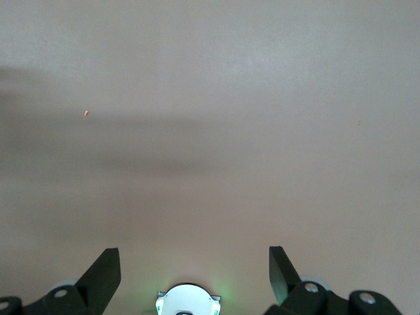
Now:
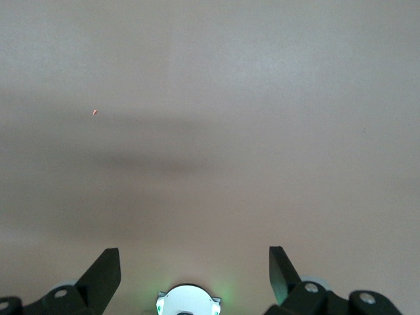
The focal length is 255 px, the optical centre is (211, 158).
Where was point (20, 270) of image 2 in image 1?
[18, 274]
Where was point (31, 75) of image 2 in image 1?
[20, 78]
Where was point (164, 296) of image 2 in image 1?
[163, 296]
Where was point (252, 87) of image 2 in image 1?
[245, 83]
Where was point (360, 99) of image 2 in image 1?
[354, 91]
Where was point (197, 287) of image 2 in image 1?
[197, 286]
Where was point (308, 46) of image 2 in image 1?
[299, 39]
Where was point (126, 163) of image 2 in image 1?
[120, 164]
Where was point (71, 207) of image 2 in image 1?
[67, 209]
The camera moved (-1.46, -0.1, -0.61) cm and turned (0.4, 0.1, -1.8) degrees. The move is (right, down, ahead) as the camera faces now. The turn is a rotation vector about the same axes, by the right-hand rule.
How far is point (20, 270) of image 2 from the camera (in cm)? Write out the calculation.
In image 1: (18, 274)
Lens distortion: small
Without the rotation = (18, 274) rotated by (-0.4, -0.1, 1.8) degrees = (13, 270)
Disparity in x = 13 - 20 = -7 px, too small to triangulate
Depth ≈ 74.1 cm
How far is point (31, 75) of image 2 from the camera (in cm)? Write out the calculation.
In image 1: (20, 78)
Lens distortion: small
Without the rotation = (20, 78) rotated by (-0.4, -0.1, 1.8) degrees = (22, 74)
Disparity in x = 22 - 31 = -9 px, too small to triangulate
Depth ≈ 58.9 cm
